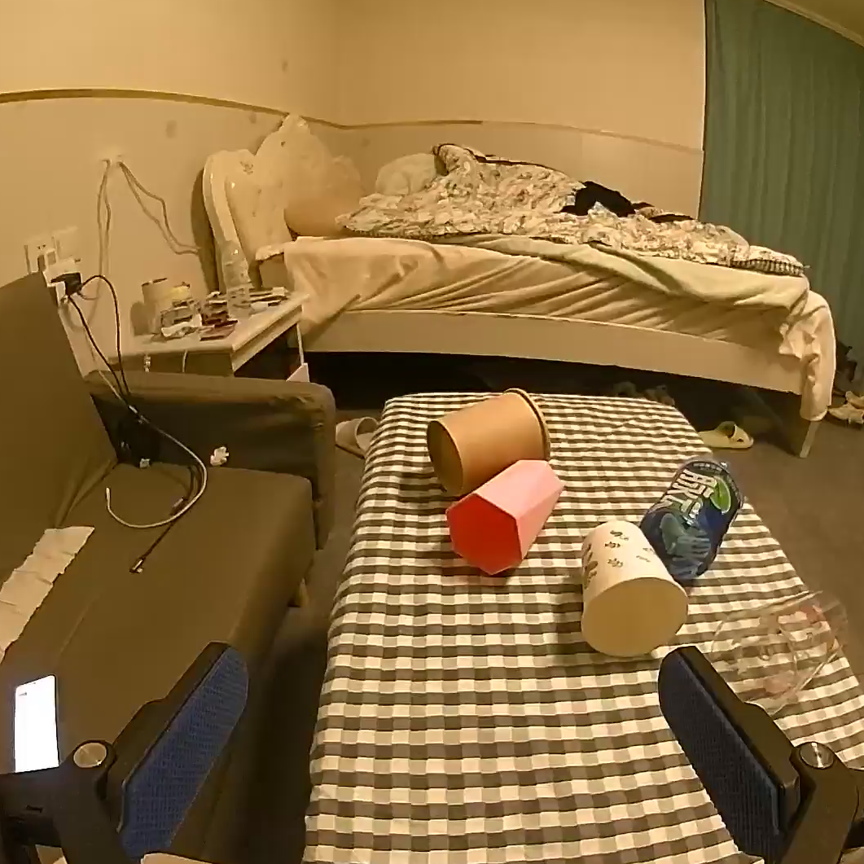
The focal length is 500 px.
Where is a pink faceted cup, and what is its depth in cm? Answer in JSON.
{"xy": [507, 515], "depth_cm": 35.2}
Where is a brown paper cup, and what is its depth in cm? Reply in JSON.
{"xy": [487, 437], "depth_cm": 42.7}
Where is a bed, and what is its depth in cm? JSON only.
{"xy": [552, 291], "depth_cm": 137.6}
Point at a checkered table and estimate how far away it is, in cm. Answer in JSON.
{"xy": [511, 763], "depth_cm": 26.0}
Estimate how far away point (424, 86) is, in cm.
208.1
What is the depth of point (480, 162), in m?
1.727
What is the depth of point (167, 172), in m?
1.035
